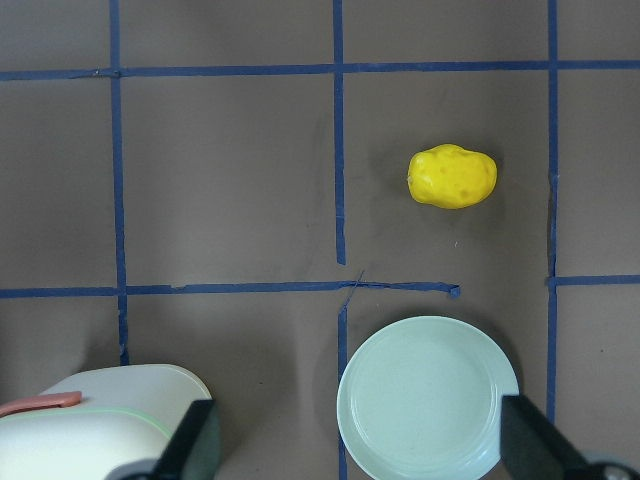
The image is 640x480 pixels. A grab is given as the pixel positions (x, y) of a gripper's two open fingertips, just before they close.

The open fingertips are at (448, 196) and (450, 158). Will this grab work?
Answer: No

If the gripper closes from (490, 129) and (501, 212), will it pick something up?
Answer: No

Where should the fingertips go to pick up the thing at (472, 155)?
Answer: [[448, 218], [451, 137]]

